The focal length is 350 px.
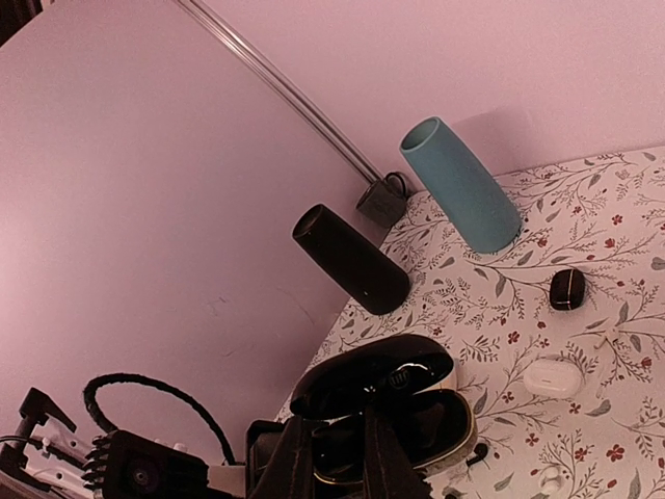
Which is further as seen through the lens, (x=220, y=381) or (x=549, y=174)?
(x=220, y=381)

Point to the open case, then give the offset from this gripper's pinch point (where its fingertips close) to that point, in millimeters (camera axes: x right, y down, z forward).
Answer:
(442, 421), offset (30, -2, -2)

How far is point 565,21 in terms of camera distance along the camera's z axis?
0.32 m

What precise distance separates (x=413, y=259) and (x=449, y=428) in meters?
0.59

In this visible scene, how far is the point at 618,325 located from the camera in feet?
0.95

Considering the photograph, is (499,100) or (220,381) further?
(220,381)

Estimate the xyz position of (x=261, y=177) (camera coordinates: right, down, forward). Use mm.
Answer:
(-151, -147, 723)

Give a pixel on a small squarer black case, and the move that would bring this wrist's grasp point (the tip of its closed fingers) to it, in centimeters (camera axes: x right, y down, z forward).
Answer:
(567, 288), offset (26.9, -0.5, 25.4)

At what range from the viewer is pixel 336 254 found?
1.807 ft

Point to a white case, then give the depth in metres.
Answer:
[551,376], 0.300 metres

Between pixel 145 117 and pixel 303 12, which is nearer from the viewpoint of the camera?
pixel 303 12

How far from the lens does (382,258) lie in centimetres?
59.1

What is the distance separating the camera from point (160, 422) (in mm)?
587

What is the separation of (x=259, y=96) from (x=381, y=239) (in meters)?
0.43

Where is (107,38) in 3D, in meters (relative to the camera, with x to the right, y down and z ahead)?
(-0.468, -0.431, 0.543)

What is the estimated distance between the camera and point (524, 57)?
1.332 ft

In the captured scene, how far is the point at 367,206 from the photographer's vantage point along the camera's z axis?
2.636ft

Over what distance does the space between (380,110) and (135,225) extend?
52.3 cm

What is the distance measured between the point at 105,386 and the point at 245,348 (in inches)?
11.71

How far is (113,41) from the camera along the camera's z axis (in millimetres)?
550
